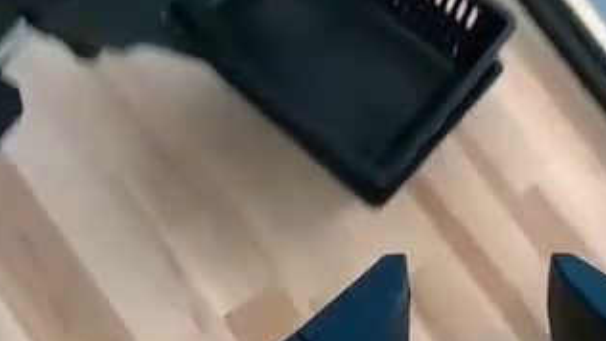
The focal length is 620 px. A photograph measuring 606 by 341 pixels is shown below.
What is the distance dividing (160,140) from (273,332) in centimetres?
13.5

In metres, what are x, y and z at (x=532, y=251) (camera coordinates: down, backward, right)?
(0.053, -0.386, 0.149)

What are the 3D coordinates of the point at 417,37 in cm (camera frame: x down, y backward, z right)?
(-8.9, -40.9, 7.6)

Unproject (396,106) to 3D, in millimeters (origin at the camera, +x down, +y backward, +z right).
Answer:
(-42, -401, 61)

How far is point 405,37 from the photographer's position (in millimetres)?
409

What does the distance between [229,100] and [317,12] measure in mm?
81

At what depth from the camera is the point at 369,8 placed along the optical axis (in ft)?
1.357

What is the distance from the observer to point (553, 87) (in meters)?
0.408

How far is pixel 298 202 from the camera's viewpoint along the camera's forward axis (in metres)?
0.395

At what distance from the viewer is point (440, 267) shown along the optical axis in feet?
1.266

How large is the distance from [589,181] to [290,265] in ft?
0.676

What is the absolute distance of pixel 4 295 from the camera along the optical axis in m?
0.386

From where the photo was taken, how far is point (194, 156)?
401 millimetres

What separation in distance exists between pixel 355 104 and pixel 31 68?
196 millimetres

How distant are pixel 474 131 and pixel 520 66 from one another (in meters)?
0.059

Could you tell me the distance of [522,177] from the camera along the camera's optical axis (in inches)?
15.59

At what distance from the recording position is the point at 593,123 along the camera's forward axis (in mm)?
402

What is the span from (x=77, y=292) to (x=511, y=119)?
0.941ft
